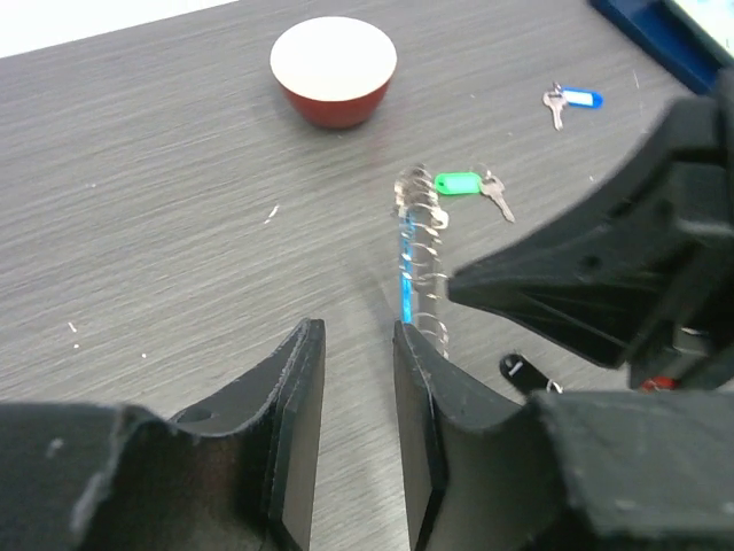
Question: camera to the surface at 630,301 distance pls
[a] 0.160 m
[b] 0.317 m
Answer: a

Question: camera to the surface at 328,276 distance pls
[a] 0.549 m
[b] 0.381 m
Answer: b

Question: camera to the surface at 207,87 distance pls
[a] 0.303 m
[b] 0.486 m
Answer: b

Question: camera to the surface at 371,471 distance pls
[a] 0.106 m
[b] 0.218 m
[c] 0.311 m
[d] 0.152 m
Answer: c

